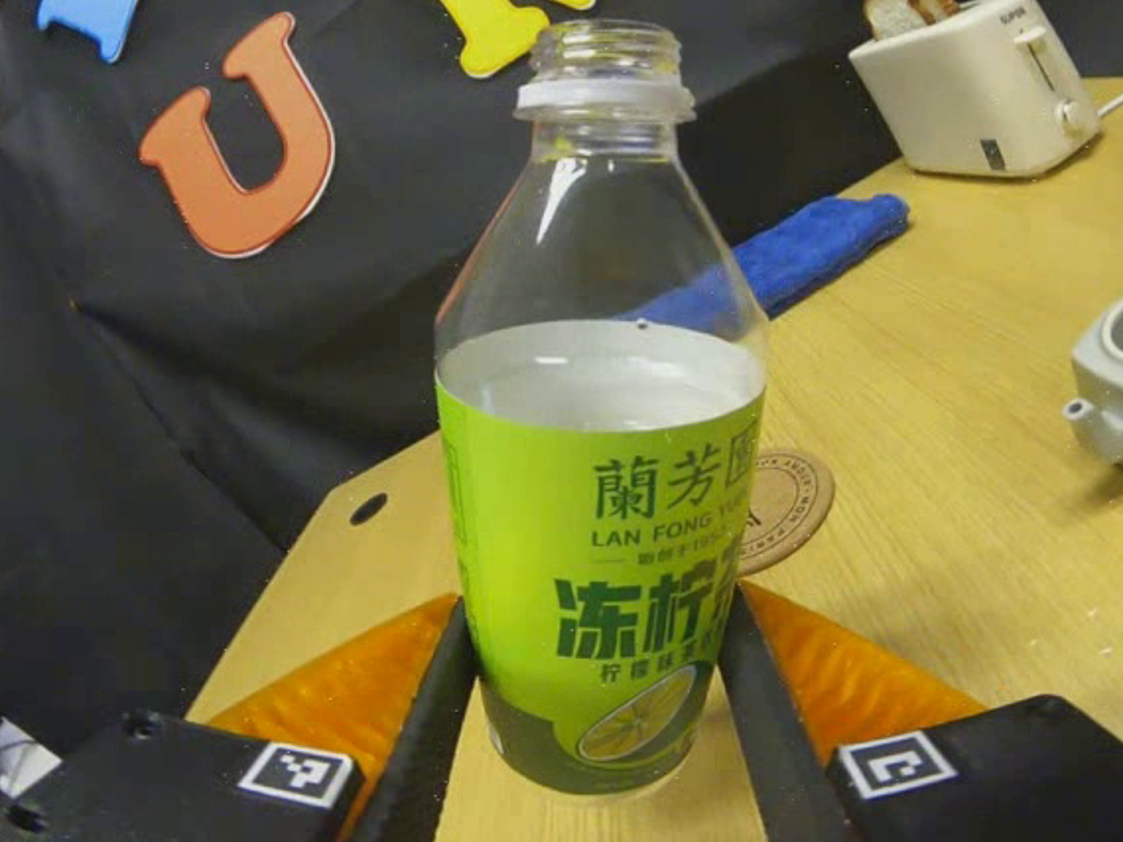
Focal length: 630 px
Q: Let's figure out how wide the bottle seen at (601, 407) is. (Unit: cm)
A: Close to 5.5cm.
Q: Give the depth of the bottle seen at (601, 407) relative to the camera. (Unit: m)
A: It's about 0.094m away.
